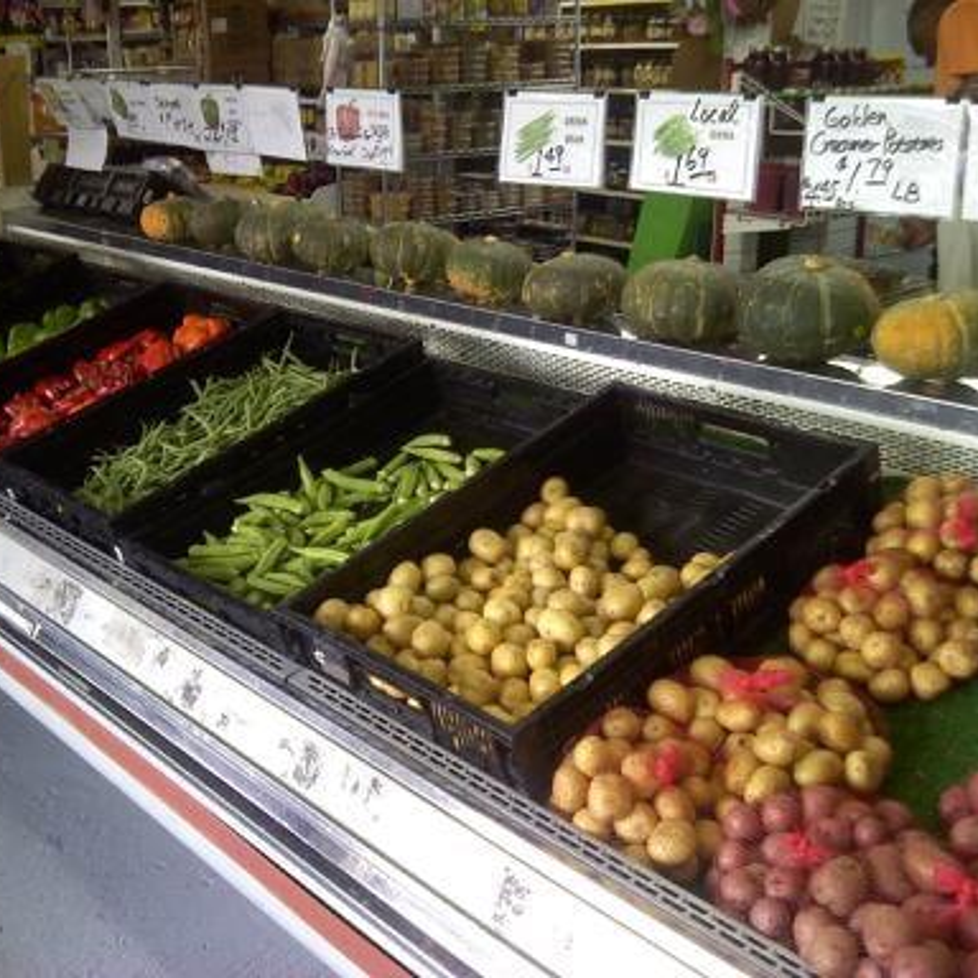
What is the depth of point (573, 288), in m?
2.443
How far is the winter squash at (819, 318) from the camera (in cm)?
204.9
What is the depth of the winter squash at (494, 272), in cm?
261.9
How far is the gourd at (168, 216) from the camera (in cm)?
354.7
